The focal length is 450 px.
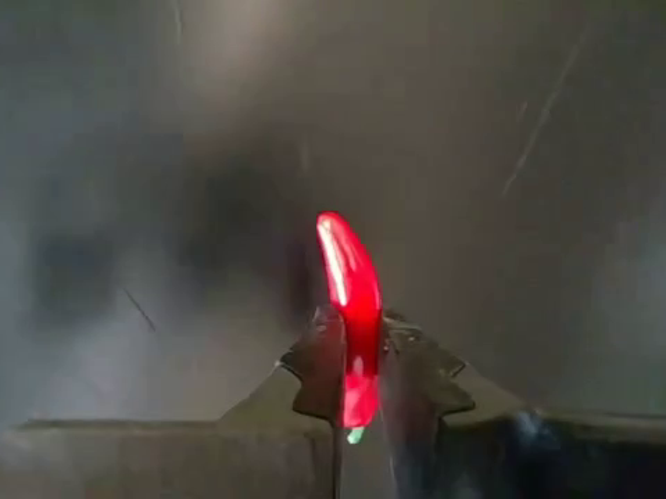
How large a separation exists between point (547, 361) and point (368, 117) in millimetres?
112

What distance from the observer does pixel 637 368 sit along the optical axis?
0.597 ft

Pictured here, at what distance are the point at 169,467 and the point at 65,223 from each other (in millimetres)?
99

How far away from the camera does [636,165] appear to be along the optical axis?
0.161 meters

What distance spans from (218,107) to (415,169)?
60 mm

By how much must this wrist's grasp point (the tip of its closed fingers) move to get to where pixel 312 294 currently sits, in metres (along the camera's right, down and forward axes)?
(-0.013, -0.007, 0.025)

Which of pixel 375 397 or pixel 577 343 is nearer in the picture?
pixel 375 397

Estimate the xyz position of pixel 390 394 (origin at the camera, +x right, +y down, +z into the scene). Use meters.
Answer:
(0.010, 0.026, 0.079)

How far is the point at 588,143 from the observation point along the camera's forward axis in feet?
0.507

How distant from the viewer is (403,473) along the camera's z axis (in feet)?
0.242

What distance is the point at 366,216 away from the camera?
0.136 meters

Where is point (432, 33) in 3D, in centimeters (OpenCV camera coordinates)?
(2.9, -6.2, 13.1)

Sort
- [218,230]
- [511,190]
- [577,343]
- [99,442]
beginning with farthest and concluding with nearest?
[577,343], [511,190], [218,230], [99,442]

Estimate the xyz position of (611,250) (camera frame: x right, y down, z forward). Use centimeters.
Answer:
(10.2, 0.0, 16.6)

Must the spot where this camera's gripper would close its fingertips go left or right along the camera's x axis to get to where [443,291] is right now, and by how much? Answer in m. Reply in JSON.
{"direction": "right", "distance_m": 0.029}

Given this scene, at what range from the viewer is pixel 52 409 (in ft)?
0.392

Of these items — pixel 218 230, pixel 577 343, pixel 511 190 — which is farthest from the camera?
pixel 577 343

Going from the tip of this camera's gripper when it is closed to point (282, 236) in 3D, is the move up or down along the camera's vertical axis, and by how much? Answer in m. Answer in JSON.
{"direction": "up", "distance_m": 0.024}

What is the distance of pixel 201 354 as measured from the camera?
0.129 meters

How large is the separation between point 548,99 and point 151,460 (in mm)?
154

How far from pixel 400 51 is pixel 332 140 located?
32mm

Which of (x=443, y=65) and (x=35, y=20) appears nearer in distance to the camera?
(x=35, y=20)

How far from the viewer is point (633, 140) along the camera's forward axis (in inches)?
6.26

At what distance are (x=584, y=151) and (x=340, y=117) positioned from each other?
88 mm

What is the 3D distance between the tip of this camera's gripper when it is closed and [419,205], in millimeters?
49

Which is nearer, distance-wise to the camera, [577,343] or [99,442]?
[99,442]

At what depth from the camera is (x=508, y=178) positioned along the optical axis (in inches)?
5.81
